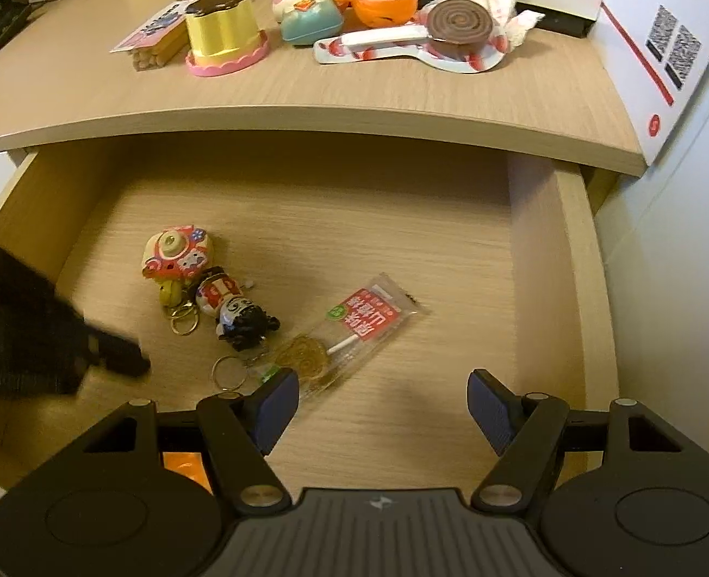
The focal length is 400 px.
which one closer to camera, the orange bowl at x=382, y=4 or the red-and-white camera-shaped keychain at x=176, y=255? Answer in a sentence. Weighing the orange bowl at x=382, y=4 against the red-and-white camera-shaped keychain at x=176, y=255 for camera distance, the nearer is the orange bowl.
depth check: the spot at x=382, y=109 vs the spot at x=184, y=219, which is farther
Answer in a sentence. Comparing how far the spot at x=382, y=109 and the spot at x=184, y=219 are from the camera, the farther is the spot at x=184, y=219.
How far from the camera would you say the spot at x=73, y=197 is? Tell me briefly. The spot at x=73, y=197 sits 12.6 inches from the camera.
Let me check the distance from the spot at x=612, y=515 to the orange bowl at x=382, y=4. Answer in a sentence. In the real scene, the spot at x=612, y=515 and the orange bowl at x=382, y=4 are separated by 10.8 inches, point to point.
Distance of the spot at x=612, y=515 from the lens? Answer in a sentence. The distance from the camera to the spot at x=612, y=515 is 1.7 inches.
